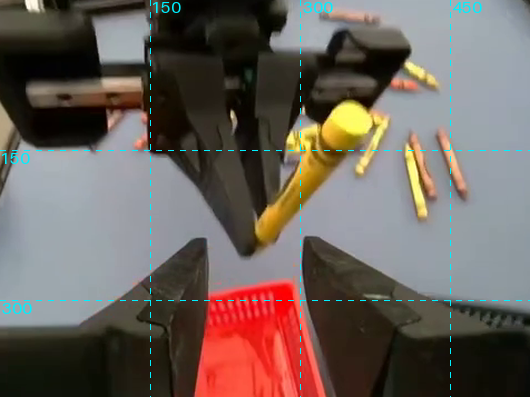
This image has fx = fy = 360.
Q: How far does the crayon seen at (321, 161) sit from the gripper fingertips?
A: About 0.038 m.
